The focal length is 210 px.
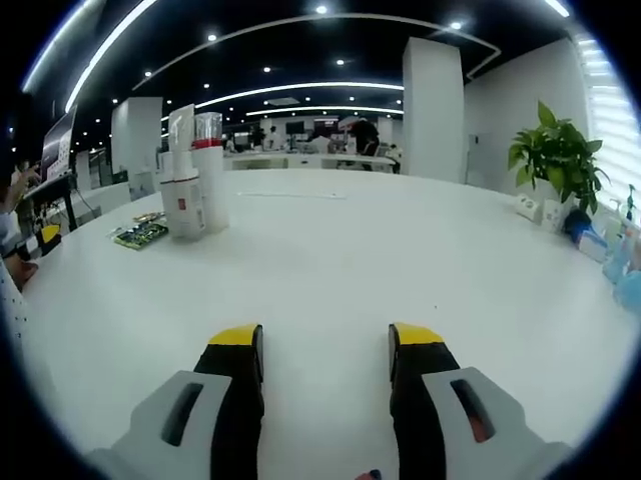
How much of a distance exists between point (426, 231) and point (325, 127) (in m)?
5.139

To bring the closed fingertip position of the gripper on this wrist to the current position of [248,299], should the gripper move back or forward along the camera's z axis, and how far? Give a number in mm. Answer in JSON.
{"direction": "forward", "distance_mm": 43}

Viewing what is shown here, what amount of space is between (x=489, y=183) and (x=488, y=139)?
637 mm

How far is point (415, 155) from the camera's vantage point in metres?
2.251

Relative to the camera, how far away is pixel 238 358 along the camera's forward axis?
0.250ft

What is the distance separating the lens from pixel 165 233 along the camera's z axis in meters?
0.291

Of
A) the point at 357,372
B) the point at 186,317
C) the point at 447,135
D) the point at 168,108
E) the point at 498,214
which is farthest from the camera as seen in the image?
the point at 168,108

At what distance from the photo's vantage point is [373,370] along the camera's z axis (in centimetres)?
11.1

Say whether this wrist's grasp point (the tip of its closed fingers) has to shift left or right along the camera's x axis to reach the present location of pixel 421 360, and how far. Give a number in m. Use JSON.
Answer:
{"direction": "right", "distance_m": 0.028}

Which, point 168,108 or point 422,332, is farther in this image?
point 168,108

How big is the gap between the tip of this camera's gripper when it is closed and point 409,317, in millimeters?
64

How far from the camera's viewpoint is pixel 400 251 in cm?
25.9

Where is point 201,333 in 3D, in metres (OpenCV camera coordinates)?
(-0.092, 0.074, 0.128)

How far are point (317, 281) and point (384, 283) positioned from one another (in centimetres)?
6.5

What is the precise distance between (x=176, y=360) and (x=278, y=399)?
3.02 inches

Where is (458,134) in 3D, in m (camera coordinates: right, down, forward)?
(1.640, -1.240, 2.000)

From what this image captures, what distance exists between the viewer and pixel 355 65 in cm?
295.2

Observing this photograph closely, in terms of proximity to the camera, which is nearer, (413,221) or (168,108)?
(413,221)

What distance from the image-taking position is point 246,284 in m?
0.190

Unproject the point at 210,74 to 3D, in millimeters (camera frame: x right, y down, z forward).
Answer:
(-2386, -3397, 3001)

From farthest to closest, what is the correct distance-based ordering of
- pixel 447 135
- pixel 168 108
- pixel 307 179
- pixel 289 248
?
pixel 168 108 > pixel 447 135 > pixel 307 179 > pixel 289 248

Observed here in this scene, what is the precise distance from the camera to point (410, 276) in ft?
0.683

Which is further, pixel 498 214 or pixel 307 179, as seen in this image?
pixel 307 179

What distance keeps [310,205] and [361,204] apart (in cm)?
11.1

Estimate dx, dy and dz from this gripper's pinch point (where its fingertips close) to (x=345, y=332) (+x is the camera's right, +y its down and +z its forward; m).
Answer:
(0.004, 0.015, 0.014)

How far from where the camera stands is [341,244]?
0.907 ft

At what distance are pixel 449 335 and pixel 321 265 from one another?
14.7 cm
